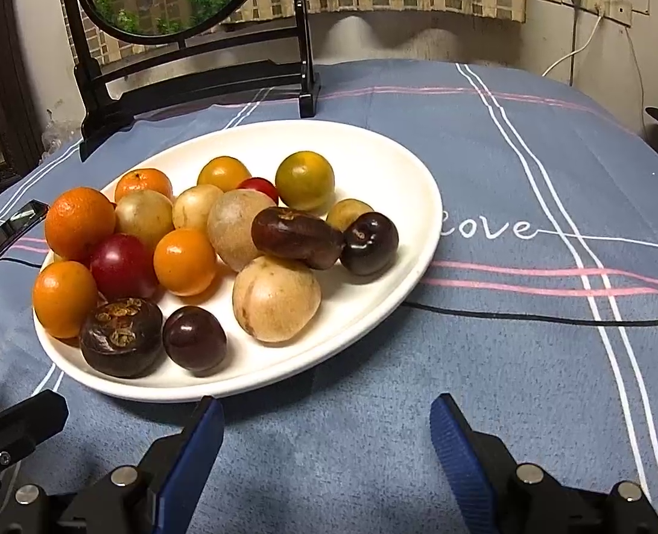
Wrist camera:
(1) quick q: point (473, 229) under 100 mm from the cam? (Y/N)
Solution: N
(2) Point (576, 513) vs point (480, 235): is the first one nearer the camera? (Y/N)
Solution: Y
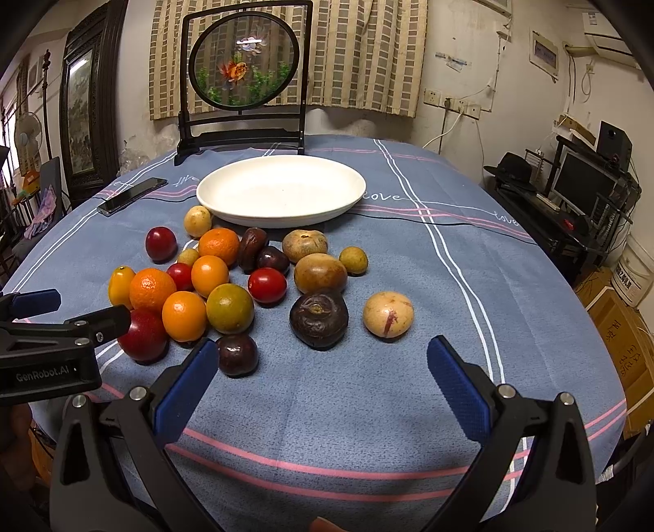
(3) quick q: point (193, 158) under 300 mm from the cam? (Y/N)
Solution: N
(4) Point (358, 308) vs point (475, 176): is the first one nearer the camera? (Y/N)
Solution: Y
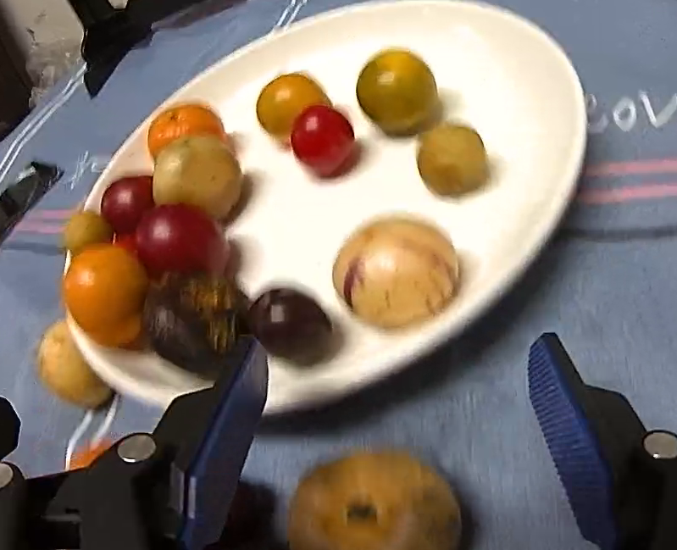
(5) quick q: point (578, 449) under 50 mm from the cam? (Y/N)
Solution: N
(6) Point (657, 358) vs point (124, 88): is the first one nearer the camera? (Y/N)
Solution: Y
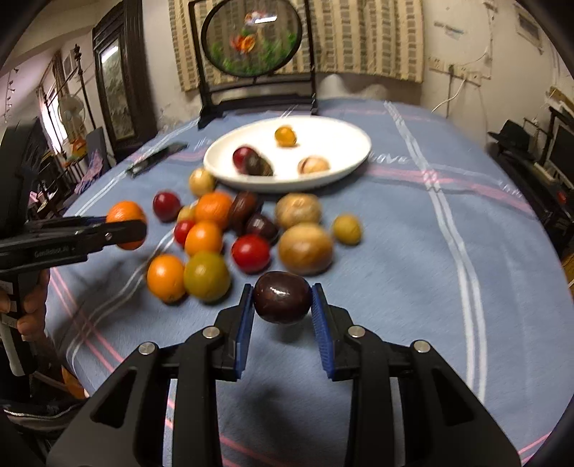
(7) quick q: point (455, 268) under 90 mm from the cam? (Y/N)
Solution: N
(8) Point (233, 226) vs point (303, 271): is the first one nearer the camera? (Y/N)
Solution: N
